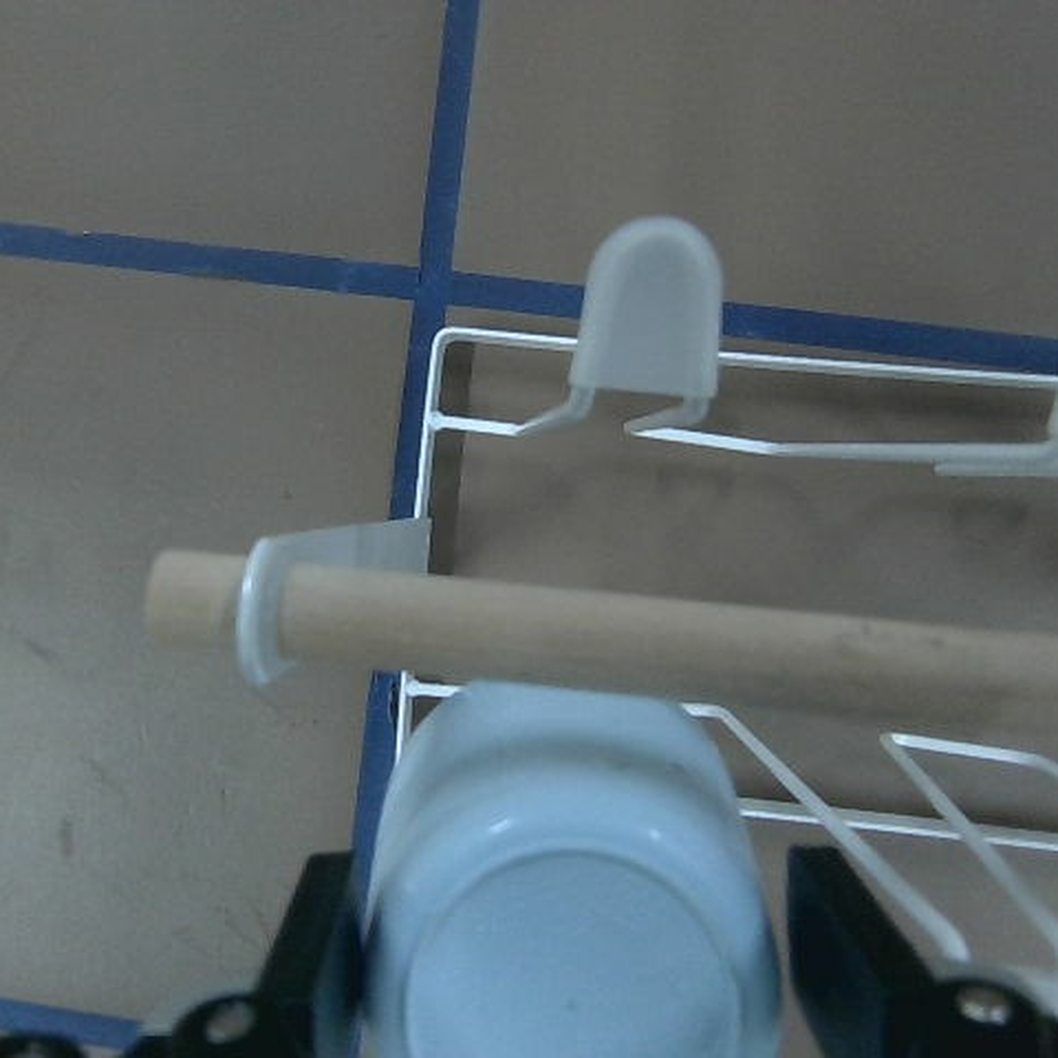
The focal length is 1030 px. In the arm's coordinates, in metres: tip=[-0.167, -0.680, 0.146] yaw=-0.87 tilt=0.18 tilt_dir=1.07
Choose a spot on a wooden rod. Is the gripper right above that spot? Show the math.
Wooden rod: pixel (666, 640)
Going straight down, the gripper lands at: (569, 898)
Gap right in the image: about 0.013 m
Gap up in the image: about 0.042 m
Image right, in the arm's axes = (cos(yaw), sin(yaw)) = (cos(-0.87), sin(-0.87)) = (0.645, -0.764)
Image up, in the arm's axes = (-sin(yaw), cos(yaw)) = (0.764, 0.645)
Move = gap right * image right + gap up * image up = 0.013 * (0.645, -0.764) + 0.042 * (0.764, 0.645) = (0.040, 0.017) m
New position = tip + move = (-0.167, -0.680) + (0.040, 0.017) = (-0.127, -0.663) m
Length of the move = sqrt(0.040^2 + 0.017^2) = 0.043 m
Lined up (within 0.02 m)? 0.043 >= 0.02, so no
